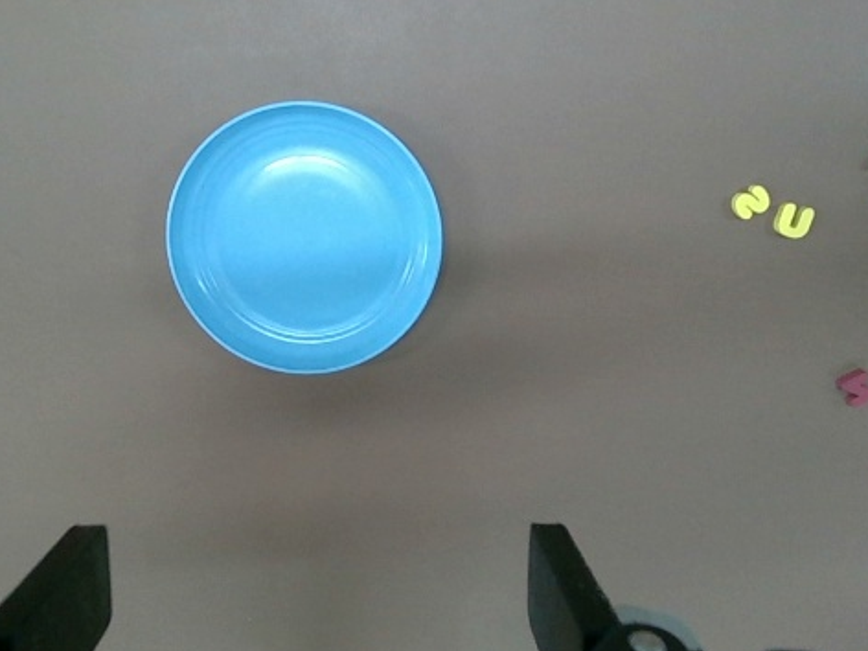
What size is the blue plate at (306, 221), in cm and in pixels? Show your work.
Physical size ≈ 19.7 cm
Edges: (207, 140), (402, 335)
Apparent size = sqrt((402 - 207)^2 + (335 - 140)^2) = 276 px
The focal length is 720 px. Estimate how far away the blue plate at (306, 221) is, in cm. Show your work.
Depth = focal length * physical size / apparent size = 720 * 19.7 / 276 = 51.4 cm
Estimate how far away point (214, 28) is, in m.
0.502
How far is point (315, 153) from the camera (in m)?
0.512
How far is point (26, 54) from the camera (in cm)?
50.7
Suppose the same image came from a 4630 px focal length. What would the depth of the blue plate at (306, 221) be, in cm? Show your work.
Depth = focal length * physical size / apparent size = 4630 * 19.7 / 276 = 330.5 cm
